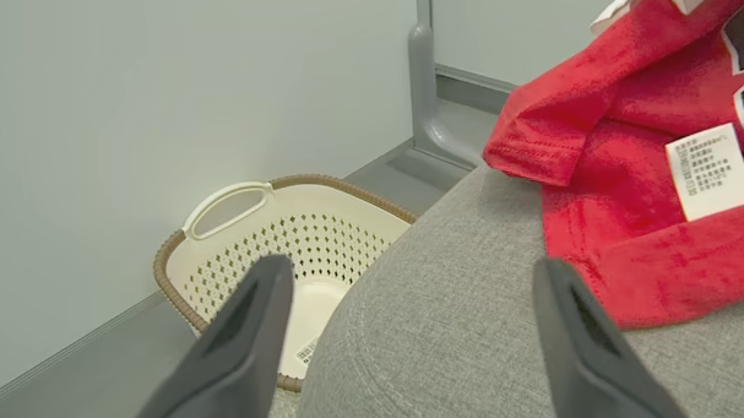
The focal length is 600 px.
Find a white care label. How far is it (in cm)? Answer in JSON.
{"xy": [713, 182], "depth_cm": 22.6}
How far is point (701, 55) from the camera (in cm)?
25.6
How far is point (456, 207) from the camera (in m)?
0.32
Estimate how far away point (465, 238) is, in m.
0.30
